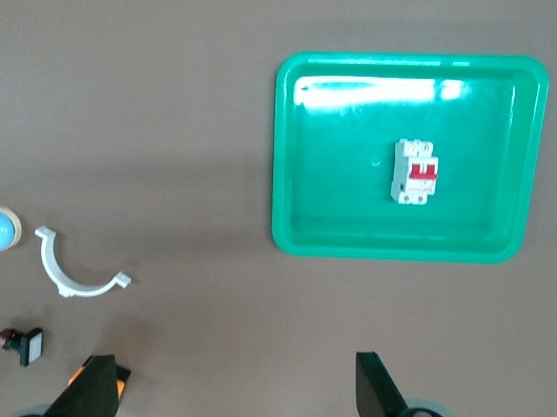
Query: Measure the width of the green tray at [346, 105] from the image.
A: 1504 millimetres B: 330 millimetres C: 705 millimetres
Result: B
